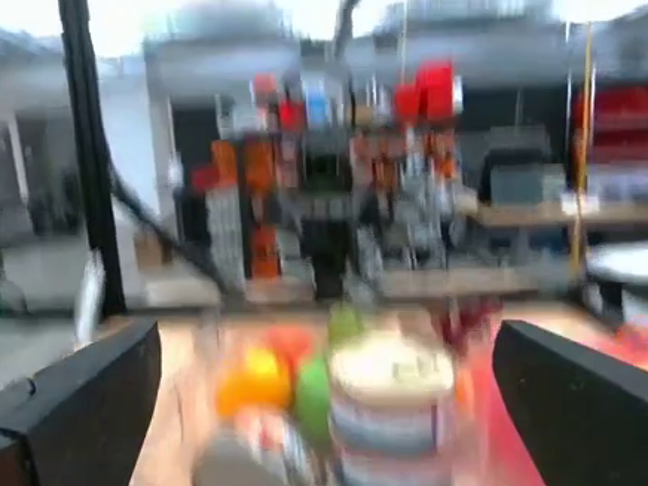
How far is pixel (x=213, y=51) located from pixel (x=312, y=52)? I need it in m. About 0.845 metres
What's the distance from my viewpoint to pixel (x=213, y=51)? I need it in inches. About 159.9 inches
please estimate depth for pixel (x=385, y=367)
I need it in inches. About 12.5 inches
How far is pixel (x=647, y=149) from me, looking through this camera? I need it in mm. About 4770 millimetres
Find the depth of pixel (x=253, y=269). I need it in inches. About 108.8 inches
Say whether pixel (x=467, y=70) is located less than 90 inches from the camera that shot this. No
